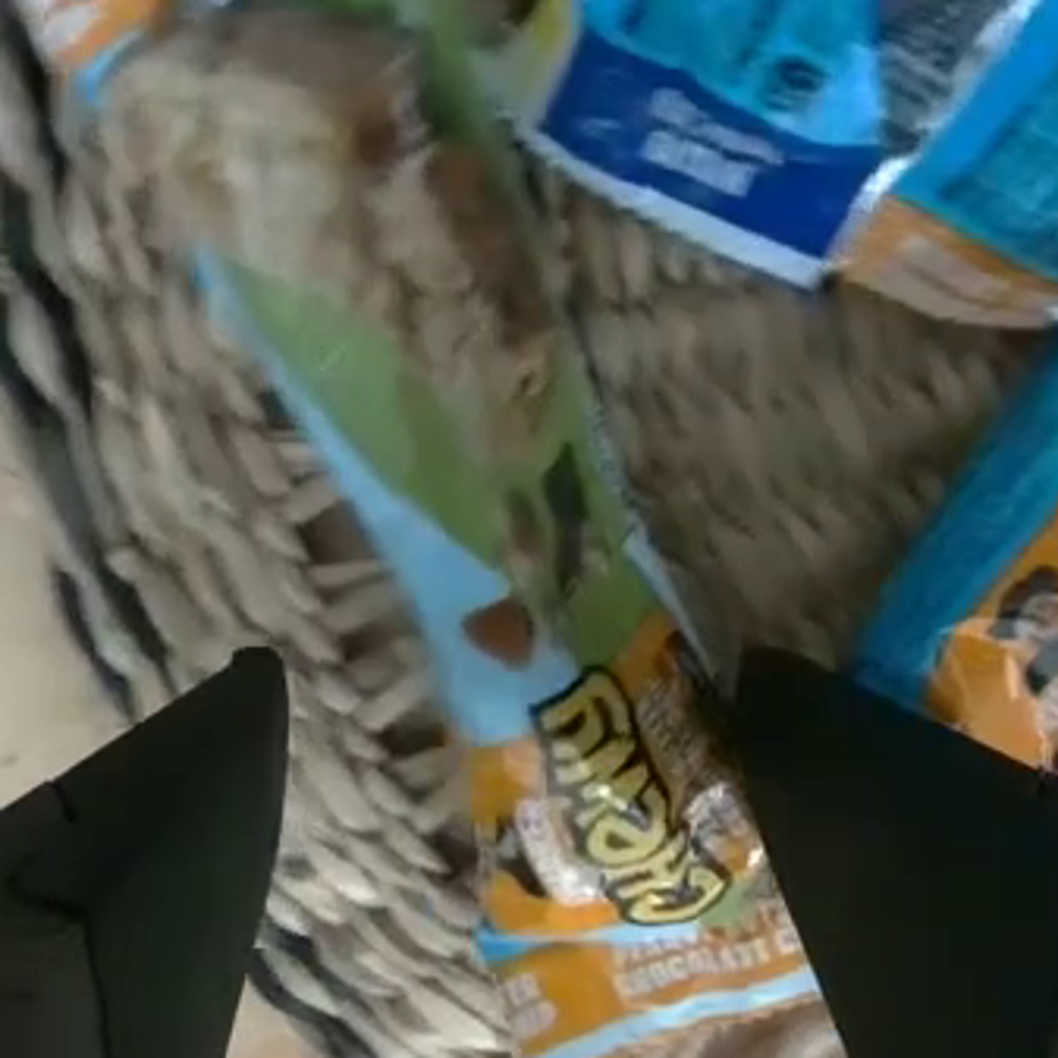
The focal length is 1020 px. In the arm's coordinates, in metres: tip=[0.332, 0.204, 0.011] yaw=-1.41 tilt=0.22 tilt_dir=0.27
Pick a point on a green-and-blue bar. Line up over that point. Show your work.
Green-and-blue bar: at (579, 723)
Going straight down, the gripper lands at: (537, 700)
Offset right in the picture ≈ 0.004 m
Offset up in the picture ≈ -0.001 m
Picture right, in the arm's axes = (cos(yaw), sin(yaw)) = (cos(-1.41), sin(-1.41)) = (0.160, -0.987)
Picture up, in the arm's axes = (-sin(yaw), cos(yaw)) = (0.987, 0.160)
Move = offset right * picture right + offset up * picture up = 0.004 * (0.160, -0.987) + (-0.001) * (0.987, 0.160) = (0.000, -0.004) m
New position = tip + move = (0.332, 0.204) + (0.000, -0.004) = (0.332, 0.200) m
Length of the move = sqrt(0.000^2 + (-0.004)^2) = 0.004 m
Lined up to begin with (within 0.02 m)? 0.004 < 0.02, so yes
